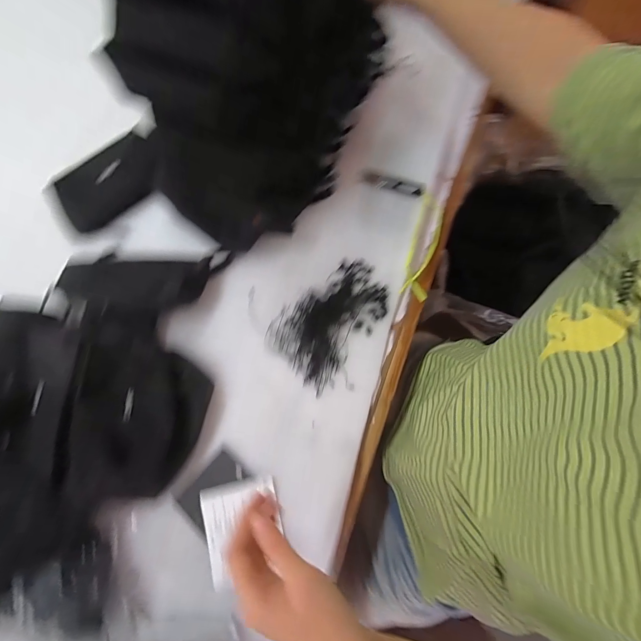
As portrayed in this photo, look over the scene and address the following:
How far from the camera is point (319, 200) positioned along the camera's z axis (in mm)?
520

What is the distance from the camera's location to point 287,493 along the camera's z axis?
1.292 ft

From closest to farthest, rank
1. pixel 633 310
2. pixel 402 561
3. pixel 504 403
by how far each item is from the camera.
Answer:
pixel 633 310, pixel 504 403, pixel 402 561

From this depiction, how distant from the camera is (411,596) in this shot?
42.7 centimetres

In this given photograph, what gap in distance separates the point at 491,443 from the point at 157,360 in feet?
1.325

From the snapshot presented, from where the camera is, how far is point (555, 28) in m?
0.317

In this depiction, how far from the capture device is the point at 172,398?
0.429 m

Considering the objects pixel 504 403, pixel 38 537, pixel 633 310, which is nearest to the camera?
pixel 633 310

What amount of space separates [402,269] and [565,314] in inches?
9.85

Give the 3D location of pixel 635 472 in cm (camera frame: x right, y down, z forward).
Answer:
(18.8, 9.1, 18.9)

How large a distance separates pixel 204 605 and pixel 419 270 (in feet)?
1.639

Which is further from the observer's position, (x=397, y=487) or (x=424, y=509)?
(x=397, y=487)

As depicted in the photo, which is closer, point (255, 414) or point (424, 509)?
point (424, 509)

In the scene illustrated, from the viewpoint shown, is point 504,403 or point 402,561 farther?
point 402,561

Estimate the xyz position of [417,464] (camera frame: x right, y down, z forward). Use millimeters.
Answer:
(115, 169, 384)

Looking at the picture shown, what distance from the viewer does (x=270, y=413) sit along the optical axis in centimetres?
44.3

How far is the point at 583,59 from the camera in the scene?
32.9 centimetres

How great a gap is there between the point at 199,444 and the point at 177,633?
7.71 inches

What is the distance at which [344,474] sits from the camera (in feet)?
1.337

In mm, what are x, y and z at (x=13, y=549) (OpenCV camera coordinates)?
(-308, 230, 339)

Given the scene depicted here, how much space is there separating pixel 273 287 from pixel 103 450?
285 millimetres

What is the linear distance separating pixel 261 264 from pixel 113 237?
8.82 inches

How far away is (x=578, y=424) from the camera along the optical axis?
23.1cm
